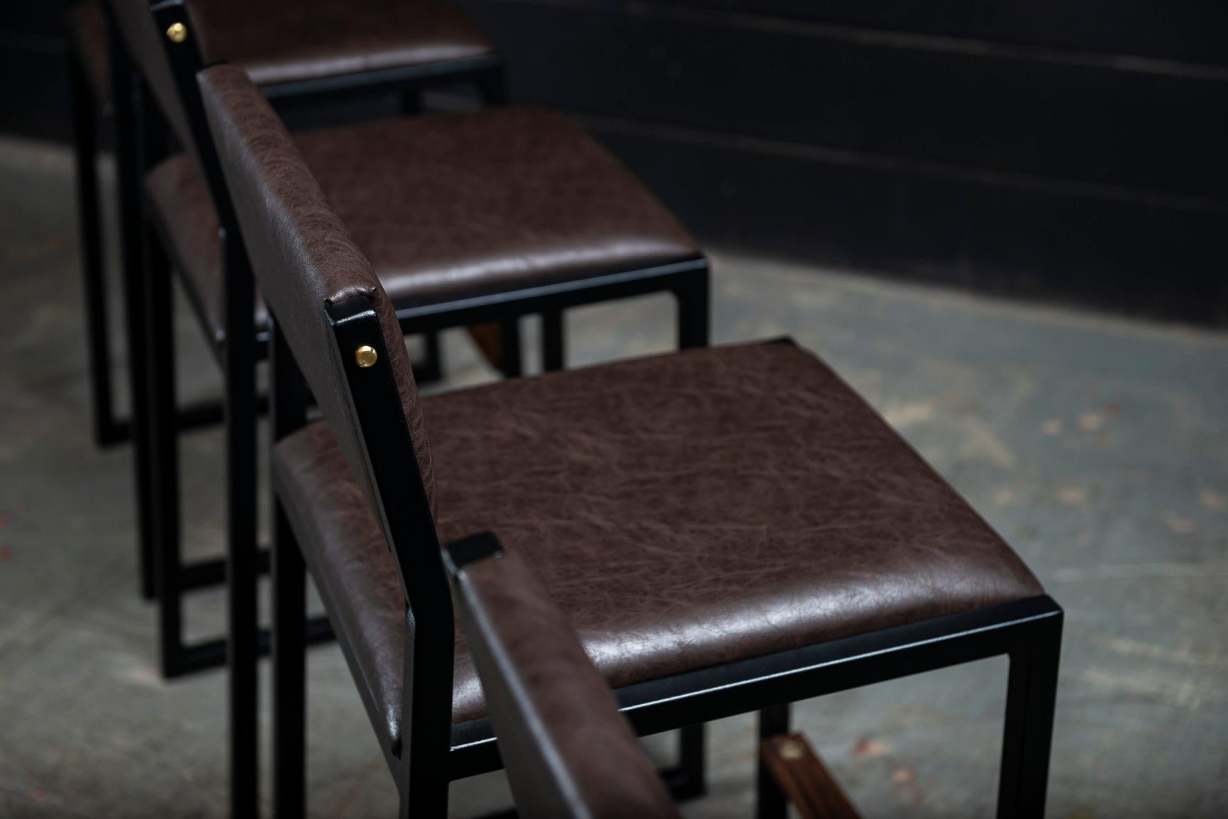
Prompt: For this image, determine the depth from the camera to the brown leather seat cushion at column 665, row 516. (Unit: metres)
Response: about 1.73 m

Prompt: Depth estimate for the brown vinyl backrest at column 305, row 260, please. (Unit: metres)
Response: about 1.45 m

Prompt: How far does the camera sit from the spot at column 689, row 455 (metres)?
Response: about 1.80 m

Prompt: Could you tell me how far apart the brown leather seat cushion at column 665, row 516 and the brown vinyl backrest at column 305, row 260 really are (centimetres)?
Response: about 38 cm

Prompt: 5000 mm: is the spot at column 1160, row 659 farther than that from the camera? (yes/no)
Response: no

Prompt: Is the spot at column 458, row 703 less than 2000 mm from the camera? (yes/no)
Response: yes

